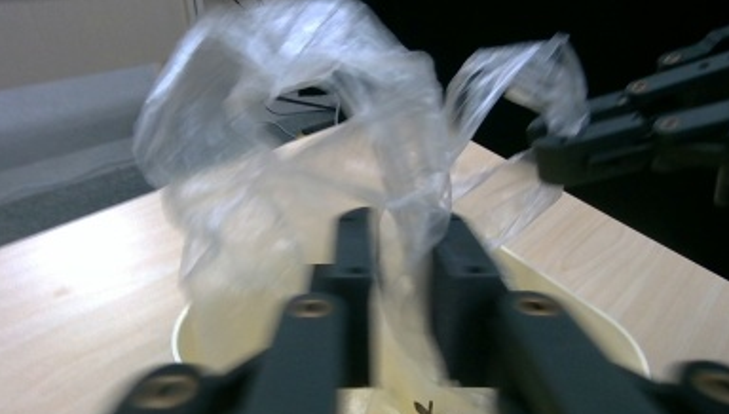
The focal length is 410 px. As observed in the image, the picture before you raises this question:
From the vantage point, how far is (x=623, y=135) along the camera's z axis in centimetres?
15.8

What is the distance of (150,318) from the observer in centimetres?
32.6

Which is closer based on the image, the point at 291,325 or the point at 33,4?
the point at 291,325

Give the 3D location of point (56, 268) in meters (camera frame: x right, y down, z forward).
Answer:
(-0.269, 0.054, 0.353)

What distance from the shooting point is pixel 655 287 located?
40.6 cm

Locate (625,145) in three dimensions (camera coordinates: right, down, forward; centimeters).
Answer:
(10.1, -2.4, 15.9)

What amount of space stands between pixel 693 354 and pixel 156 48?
5.488 ft

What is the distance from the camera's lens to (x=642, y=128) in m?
0.155

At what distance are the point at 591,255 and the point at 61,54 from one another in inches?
61.79

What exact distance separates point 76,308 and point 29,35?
1.319 meters

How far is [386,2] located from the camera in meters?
1.307

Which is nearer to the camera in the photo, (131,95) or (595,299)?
(595,299)

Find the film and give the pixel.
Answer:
[405,135]

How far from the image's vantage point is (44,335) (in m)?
0.306

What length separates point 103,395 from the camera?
27.7cm

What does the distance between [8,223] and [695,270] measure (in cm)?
165.3

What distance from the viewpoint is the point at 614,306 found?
380 millimetres

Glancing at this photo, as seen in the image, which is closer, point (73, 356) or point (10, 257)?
point (73, 356)
